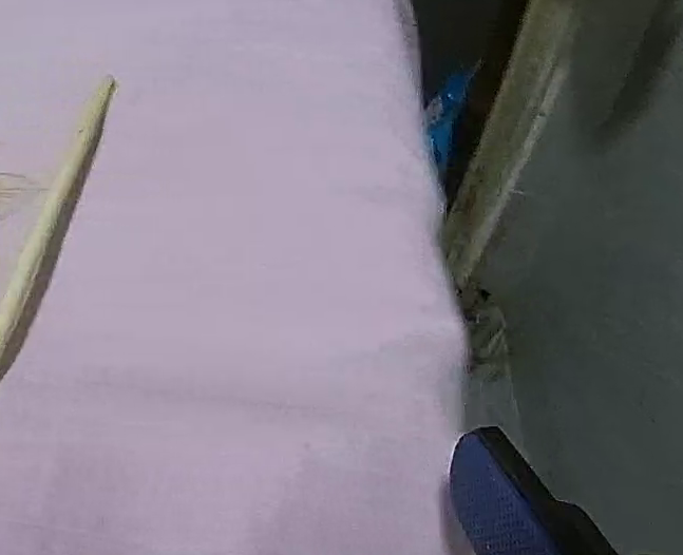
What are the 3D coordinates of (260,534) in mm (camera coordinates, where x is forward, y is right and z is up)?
(118, -14, -50)

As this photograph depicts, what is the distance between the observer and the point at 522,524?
3.79 inches

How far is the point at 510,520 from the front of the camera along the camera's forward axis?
0.10 m

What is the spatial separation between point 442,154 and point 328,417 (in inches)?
38.02

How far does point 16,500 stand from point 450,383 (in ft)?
0.34

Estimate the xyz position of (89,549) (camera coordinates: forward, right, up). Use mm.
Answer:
(107, -45, -52)

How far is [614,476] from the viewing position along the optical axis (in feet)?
2.38

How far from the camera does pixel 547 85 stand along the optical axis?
2.670ft

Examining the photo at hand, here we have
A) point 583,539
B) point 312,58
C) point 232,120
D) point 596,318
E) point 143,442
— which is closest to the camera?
point 583,539

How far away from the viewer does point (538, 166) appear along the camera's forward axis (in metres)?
0.91

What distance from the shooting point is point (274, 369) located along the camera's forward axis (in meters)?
0.14

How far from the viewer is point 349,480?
0.13 m

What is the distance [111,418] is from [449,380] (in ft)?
0.26

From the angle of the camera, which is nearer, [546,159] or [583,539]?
[583,539]

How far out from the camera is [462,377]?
163 millimetres

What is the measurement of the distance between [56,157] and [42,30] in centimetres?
7.6

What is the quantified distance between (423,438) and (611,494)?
2.313ft

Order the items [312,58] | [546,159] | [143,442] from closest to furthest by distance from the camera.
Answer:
[143,442] → [312,58] → [546,159]

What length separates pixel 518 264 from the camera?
106.0 cm

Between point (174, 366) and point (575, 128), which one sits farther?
point (575, 128)

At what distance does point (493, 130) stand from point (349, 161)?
783 mm

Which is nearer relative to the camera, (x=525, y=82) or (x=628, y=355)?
(x=628, y=355)

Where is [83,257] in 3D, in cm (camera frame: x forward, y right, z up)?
(15.3, -6.4, 0.5)
